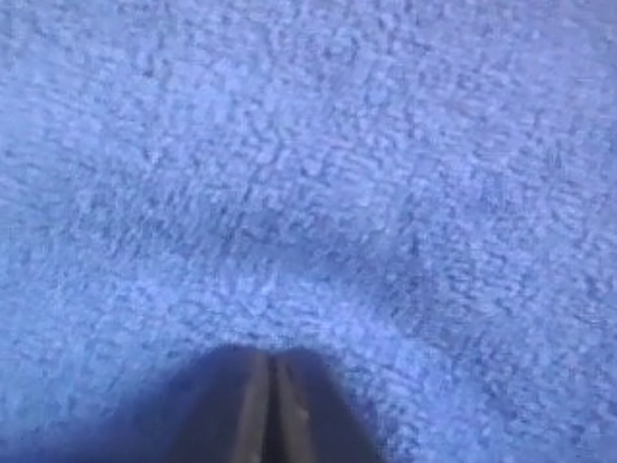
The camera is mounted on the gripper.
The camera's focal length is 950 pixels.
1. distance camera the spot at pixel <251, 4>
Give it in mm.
122 mm
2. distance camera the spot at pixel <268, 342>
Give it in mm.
120 mm
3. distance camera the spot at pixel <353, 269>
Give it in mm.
123 mm
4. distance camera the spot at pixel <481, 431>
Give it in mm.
124 mm
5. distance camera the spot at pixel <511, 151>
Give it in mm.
123 mm
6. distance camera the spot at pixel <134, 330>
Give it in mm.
121 mm
